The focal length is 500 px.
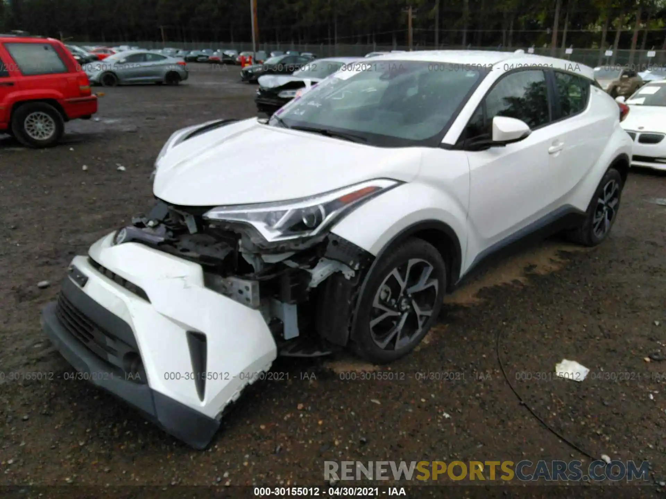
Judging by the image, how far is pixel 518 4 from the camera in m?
46.9

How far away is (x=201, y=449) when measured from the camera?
2.36 m

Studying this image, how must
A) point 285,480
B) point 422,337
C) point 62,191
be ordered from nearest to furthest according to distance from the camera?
point 285,480, point 422,337, point 62,191

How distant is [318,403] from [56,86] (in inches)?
335

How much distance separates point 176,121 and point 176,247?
1036 cm

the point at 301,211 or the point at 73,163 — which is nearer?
the point at 301,211

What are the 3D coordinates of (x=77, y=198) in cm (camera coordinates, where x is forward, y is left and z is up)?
(611, 314, 63)

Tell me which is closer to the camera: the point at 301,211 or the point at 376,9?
the point at 301,211

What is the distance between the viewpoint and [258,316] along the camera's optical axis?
8.12ft

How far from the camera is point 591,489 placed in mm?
2271

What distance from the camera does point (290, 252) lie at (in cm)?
240

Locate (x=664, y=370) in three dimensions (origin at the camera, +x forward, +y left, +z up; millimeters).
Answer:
(3088, -2061, -751)

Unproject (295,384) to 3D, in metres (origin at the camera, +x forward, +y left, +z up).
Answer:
(2.85, 0.22, -0.77)

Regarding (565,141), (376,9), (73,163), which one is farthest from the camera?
(376,9)

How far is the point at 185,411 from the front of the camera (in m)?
2.18

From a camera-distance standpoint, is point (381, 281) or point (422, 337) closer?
point (381, 281)

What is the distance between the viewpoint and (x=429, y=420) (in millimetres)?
2625

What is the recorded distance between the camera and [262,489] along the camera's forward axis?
2.22 metres

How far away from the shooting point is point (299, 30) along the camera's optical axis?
72.5 m

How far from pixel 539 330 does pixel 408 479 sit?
5.50ft

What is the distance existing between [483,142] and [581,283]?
1.81 meters

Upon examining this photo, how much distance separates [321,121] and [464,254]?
132 cm

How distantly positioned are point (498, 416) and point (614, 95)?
1537 cm
